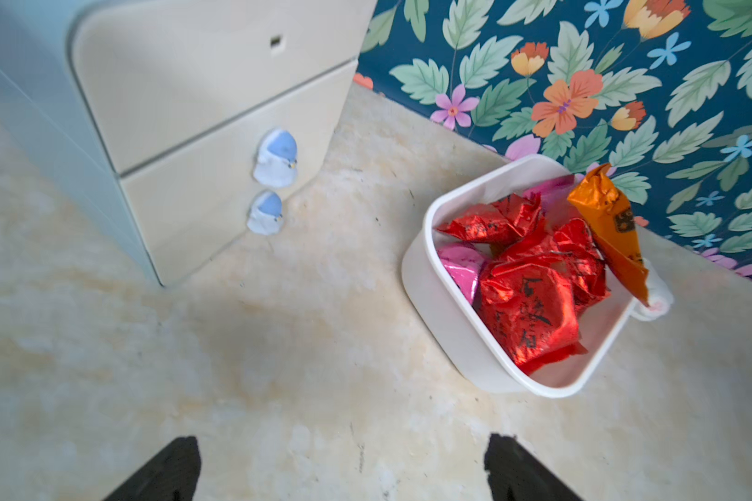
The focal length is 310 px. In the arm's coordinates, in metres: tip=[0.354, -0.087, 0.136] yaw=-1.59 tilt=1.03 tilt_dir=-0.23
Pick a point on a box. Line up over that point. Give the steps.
Box: pixel (428, 286)
Where the gripper would land: (285, 459)
Error right in the picture ~ 0.091 m
Error up in the picture ~ 0.111 m
Picture right, in the arm's axes = (cos(yaw), sin(yaw)) = (cos(-1.59), sin(-1.59)) = (-0.019, -1.000)
Picture up, in the arm's axes = (-sin(yaw), cos(yaw)) = (1.000, -0.019)
Move = error right * picture right + error up * picture up = 0.091 * (-0.019, -1.000) + 0.111 * (1.000, -0.019) = (0.109, -0.093) m
Target = tip + move = (0.354, -0.087) + (0.109, -0.093) = (0.463, -0.180) m
Distance to move = sqrt(0.109**2 + (-0.093)**2) = 0.143 m
Already lined up (within 0.02 m)? 0.143 >= 0.02, so no
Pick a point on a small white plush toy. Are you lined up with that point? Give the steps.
Small white plush toy: pixel (658, 295)
Where the gripper would land: (285, 459)
Error right in the picture ~ 0.387 m
Error up in the picture ~ 0.150 m
Picture right, in the arm's axes = (cos(yaw), sin(yaw)) = (cos(-1.59), sin(-1.59)) = (-0.019, -1.000)
Picture up, in the arm's axes = (-sin(yaw), cos(yaw)) = (1.000, -0.019)
Move = error right * picture right + error up * picture up = 0.387 * (-0.019, -1.000) + 0.150 * (1.000, -0.019) = (0.143, -0.390) m
Target = tip + move = (0.354, -0.087) + (0.143, -0.390) = (0.497, -0.477) m
Distance to move = sqrt(0.143**2 + (-0.390)**2) = 0.415 m
Lined up (within 0.02 m)? 0.415 >= 0.02, so no
